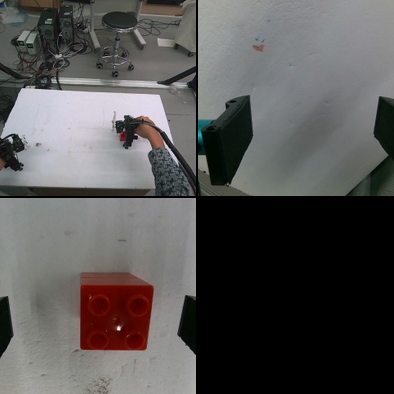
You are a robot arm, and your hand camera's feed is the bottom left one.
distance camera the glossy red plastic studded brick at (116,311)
78 mm
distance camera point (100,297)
74 mm
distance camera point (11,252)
105 mm
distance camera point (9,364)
125 mm
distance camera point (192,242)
116 mm
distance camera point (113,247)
111 mm
